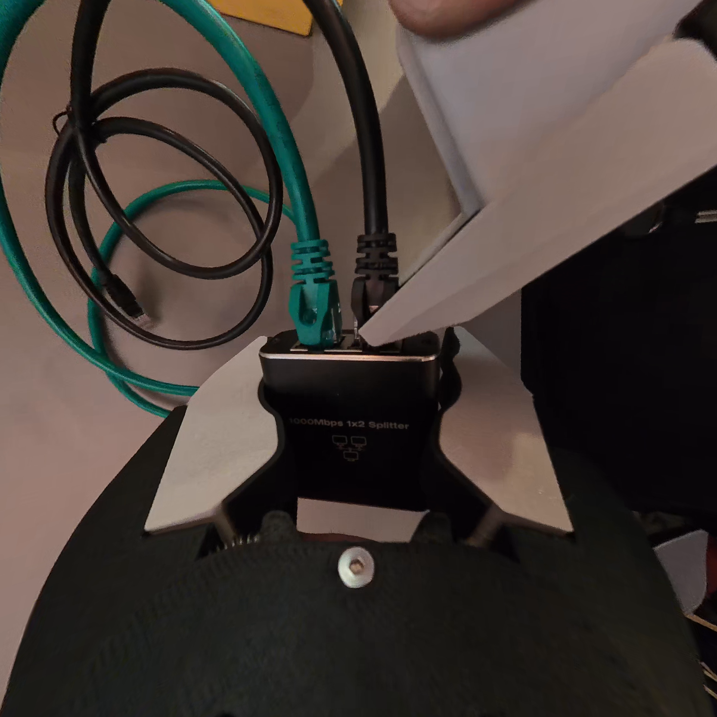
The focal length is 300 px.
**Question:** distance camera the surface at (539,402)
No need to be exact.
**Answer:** 33 centimeters.

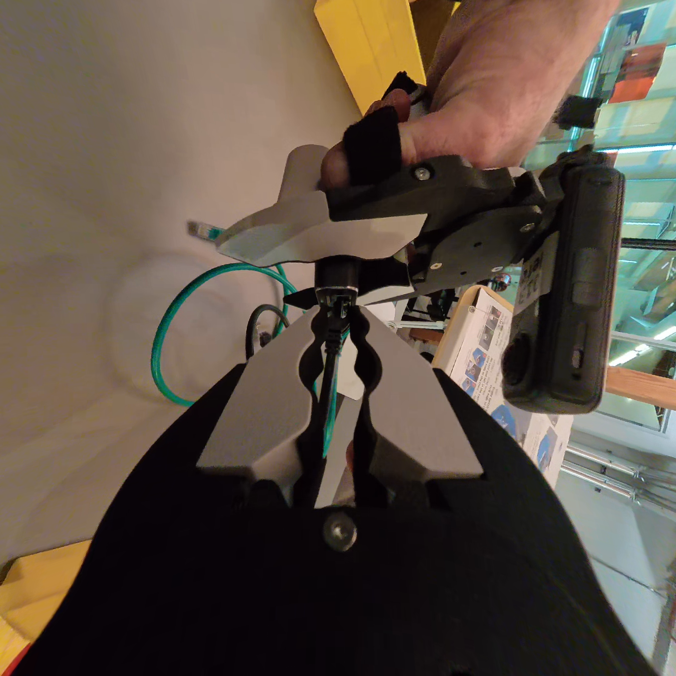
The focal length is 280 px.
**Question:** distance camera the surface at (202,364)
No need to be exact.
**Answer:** 29 centimeters.

